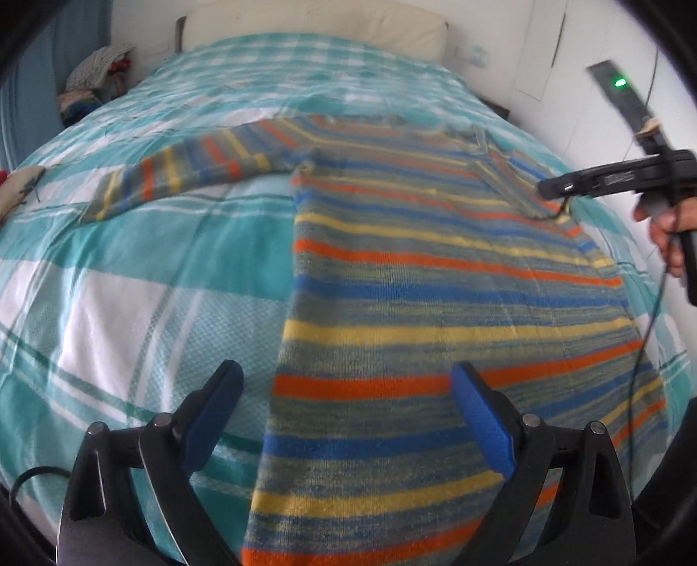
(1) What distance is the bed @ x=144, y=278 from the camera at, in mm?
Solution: The depth is 135 millimetres.
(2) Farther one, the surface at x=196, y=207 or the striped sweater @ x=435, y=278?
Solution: Probably the surface at x=196, y=207.
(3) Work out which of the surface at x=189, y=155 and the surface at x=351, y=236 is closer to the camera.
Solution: The surface at x=351, y=236 is closer.
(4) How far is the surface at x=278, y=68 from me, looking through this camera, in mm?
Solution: It's about 805 millimetres away.
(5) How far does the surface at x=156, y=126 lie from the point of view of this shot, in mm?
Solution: 304 millimetres.
